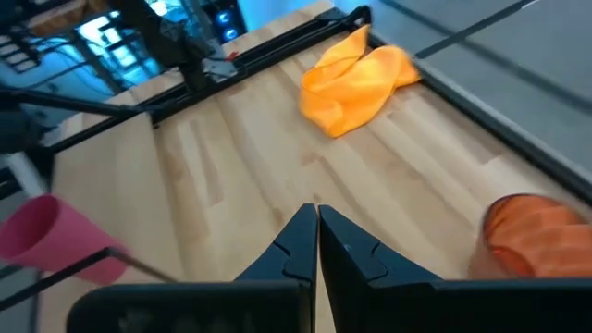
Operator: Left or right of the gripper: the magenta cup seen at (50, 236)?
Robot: left
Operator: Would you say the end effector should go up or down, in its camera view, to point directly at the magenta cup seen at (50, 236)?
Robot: down
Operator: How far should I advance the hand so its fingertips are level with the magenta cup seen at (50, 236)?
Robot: 170 mm
